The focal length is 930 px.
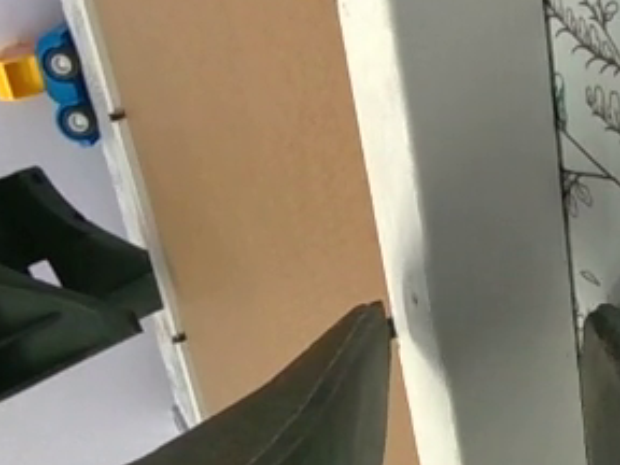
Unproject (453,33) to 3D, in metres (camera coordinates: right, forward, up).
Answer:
(0.021, 0.132, 0.029)

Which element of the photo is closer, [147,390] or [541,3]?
[541,3]

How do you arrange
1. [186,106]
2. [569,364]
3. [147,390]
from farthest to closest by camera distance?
[147,390], [186,106], [569,364]

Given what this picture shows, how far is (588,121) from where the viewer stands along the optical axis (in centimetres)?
13.2

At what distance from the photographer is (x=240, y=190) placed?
291 millimetres

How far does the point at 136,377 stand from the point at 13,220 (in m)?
0.467

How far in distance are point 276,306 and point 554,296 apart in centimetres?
14.8

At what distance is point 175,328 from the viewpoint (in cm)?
49.4

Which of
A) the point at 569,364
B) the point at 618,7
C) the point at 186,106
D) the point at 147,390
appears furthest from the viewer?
the point at 147,390

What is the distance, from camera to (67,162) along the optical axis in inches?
34.00

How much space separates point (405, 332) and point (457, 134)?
0.131ft

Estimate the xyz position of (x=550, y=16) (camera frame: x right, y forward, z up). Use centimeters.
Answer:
(3.6, 13.4, 3.2)

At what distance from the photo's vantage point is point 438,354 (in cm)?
15.0

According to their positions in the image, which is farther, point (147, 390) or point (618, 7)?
point (147, 390)

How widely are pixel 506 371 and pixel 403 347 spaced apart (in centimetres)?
2.0

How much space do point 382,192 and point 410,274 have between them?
0.014 metres

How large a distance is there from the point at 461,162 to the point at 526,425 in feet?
0.165

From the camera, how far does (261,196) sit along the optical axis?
27.0 cm

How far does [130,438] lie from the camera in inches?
39.51

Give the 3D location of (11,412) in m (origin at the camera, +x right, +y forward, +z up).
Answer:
(-0.271, 0.942, -0.167)

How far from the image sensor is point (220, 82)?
0.890 feet

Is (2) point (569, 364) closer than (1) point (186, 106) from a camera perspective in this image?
Yes

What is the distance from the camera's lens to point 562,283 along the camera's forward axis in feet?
0.497
